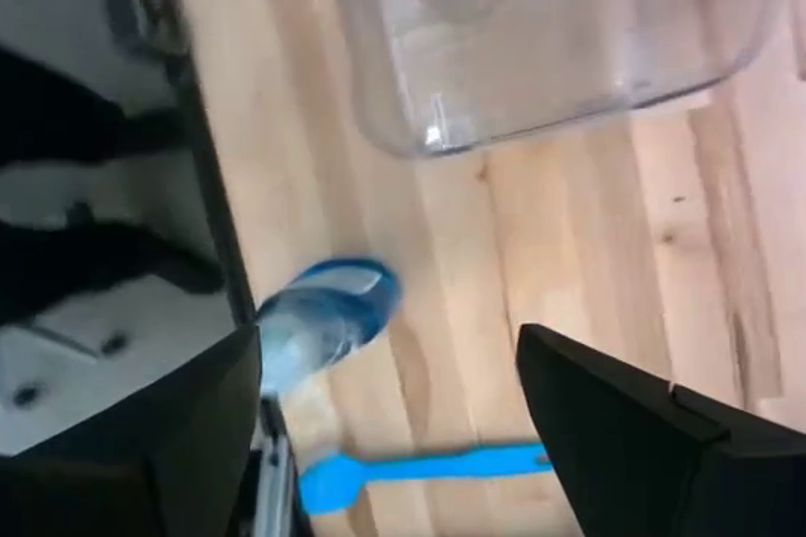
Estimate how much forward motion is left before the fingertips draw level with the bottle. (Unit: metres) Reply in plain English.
Looks like 0.142m.
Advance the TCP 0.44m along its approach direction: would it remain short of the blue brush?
No.
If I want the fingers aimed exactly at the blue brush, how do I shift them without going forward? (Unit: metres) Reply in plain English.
0.027m left and 0.220m down to line up with the blue brush.
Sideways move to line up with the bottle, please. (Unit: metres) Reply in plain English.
Close to 0.013m left.
